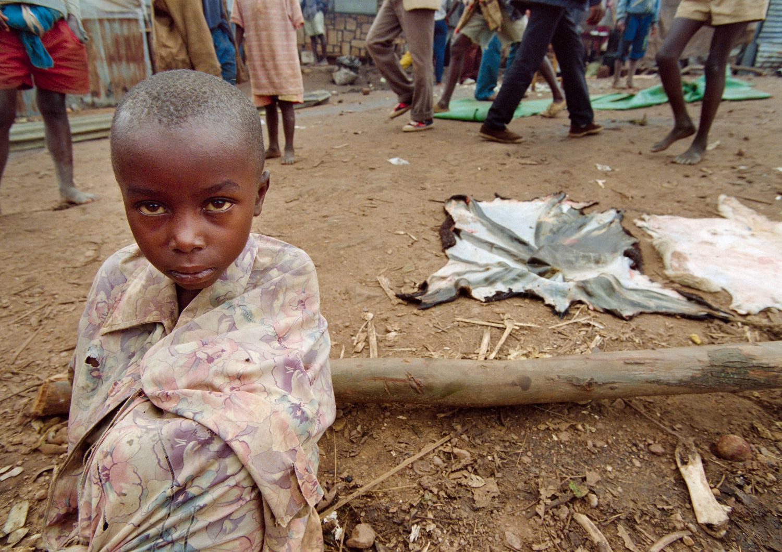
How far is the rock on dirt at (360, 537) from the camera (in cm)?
135.4
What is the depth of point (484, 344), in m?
2.049
